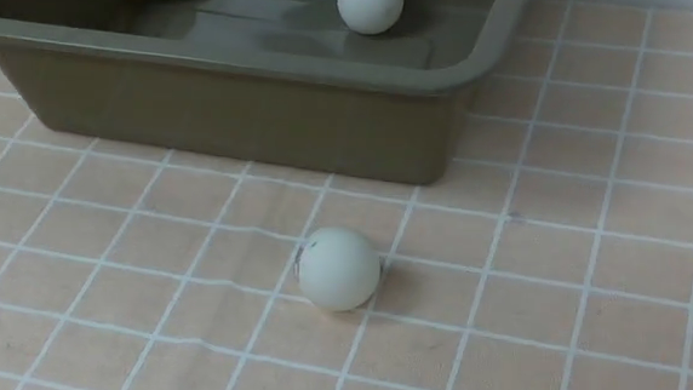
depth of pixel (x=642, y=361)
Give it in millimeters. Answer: about 484 mm
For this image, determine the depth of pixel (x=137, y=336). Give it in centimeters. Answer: about 52.2 cm
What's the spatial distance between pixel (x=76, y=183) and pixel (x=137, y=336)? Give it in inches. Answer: about 5.0 in
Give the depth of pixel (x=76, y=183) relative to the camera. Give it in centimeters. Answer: about 61.2 cm
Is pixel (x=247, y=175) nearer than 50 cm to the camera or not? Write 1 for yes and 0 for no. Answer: 0
